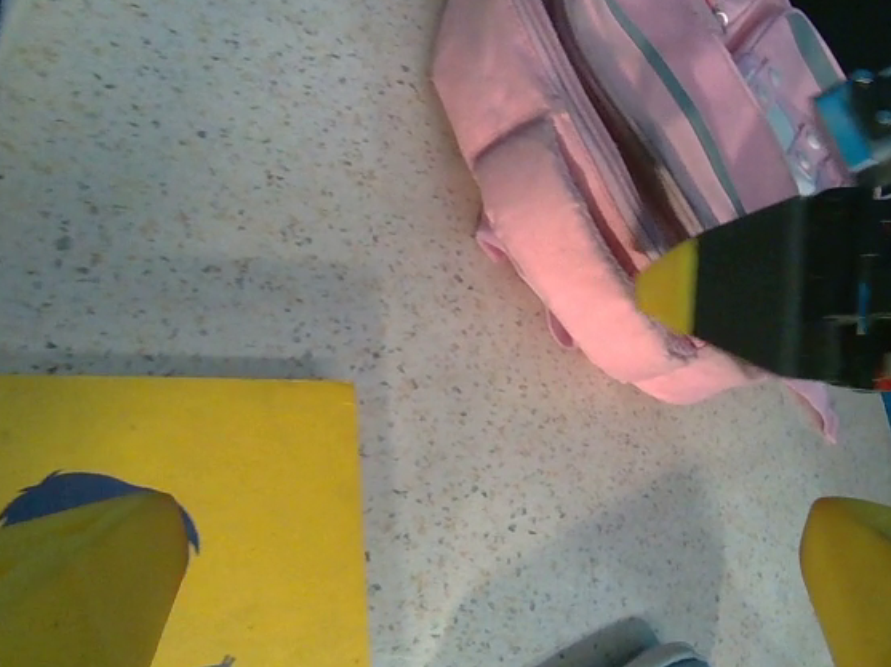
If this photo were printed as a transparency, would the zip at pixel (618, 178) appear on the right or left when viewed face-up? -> right
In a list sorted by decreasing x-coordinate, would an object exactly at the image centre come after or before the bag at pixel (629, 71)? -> after
